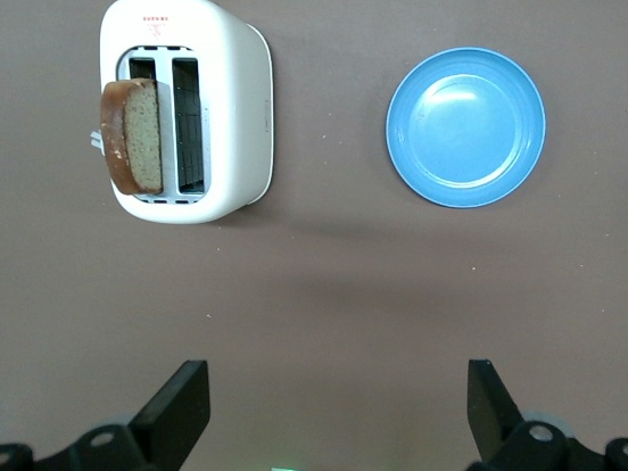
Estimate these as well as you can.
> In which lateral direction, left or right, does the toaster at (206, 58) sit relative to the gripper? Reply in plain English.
Measured against the claw, the toaster at (206, 58) lies left.
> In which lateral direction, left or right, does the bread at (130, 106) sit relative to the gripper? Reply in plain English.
Measured against the claw, the bread at (130, 106) lies left.
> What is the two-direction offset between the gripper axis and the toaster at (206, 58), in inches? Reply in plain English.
In the gripper's frame, pointing the fingers straight at the toaster at (206, 58) calls for a shift of 5.5 in to the left and 6.9 in up.
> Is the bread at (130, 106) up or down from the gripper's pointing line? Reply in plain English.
To aim directly at the bread at (130, 106), the end effector must shift, in its own frame, up.
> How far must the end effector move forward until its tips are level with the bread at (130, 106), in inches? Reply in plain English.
For the fingertips to be even with the bread at (130, 106), the arm must advance 8.7 in.
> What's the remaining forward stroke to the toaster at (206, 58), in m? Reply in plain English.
Depth-wise, along the approach, the toaster at (206, 58) lies in front of the fingers by 0.262 m.
